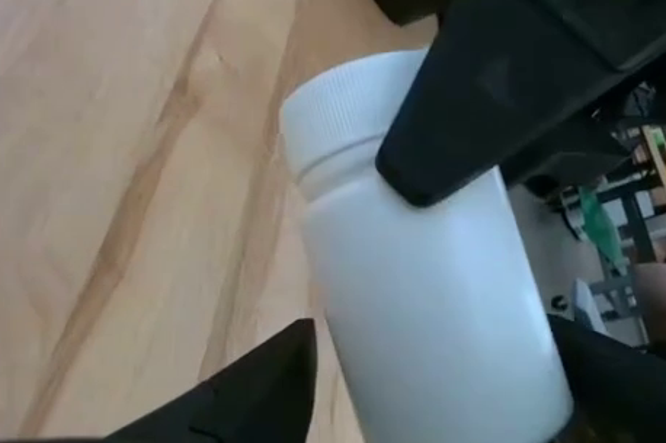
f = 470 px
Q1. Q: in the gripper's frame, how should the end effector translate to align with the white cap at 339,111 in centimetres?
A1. Left: 2 centimetres / up: 5 centimetres.

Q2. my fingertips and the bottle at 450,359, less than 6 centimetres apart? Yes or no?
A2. Yes.

